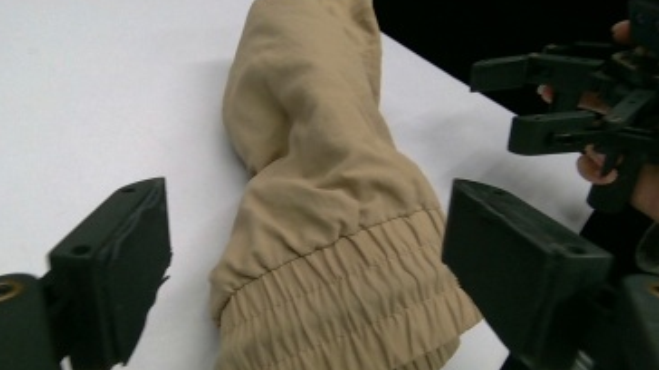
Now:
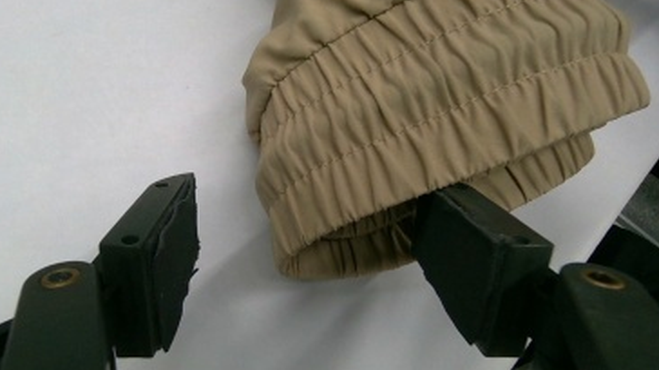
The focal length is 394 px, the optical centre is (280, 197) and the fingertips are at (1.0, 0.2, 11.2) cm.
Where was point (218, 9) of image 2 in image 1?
[193, 190]
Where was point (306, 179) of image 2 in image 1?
out of view
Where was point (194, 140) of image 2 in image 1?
[167, 316]
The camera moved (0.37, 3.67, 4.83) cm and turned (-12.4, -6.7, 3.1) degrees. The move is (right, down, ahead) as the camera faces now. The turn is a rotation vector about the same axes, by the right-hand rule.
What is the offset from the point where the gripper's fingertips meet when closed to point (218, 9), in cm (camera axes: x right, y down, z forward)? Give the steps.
Same point in image 1: (193, 190)
Lens distortion: small
Without the rotation = (193, 190) rotated by (12.4, 6.7, -3.1) degrees = (236, 107)
Disparity in y = 107 - 9 = 98 px
Pixels from centre = 107 - 197 = -90 px
Depth = (focal length * move down - pixels from centre * move ahead) / disparity = (394 * 3.67 - (-90) * 4.83) / 98 = (1445.98 - (-434.7)) / 98 = 1880.68 / 98 = 19.2 cm
Right of the camera = (x - centre x) * depth / focal length = (218 - 280) * 19.2 / 394 = -3.0 cm
Down from the camera = (y - centre y) * depth / focal length = (9 - 197) * 19.2 / 394 = -9.2 cm
From the fingertips = (right, down, depth) - fingertips = (-3.0, -9.2, 19.2) - (1.0, 0.2, 11.2) = (-4.0, -9.4, 8.0) cm
Is that point where the fingertips would close? no
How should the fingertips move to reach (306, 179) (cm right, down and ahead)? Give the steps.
Same point in image 1: out of view, so can't triangulate
Estimated depth: about 8.8 cm
Right of the camera = (x - centre x) * depth / focal length = (306 - 280) * 8.8 / 394 = 0.6 cm
Down from the camera = (y - centre y) * depth / focal length = (179 - 197) * 8.8 / 394 = -0.4 cm
From the fingertips = (right, down, depth) - fingertips = (0.6, -0.4, 8.8) - (1.0, 0.2, 11.2) = (-0.4, -0.6, -2.4) cm
Is that point where the fingertips would close? maybe
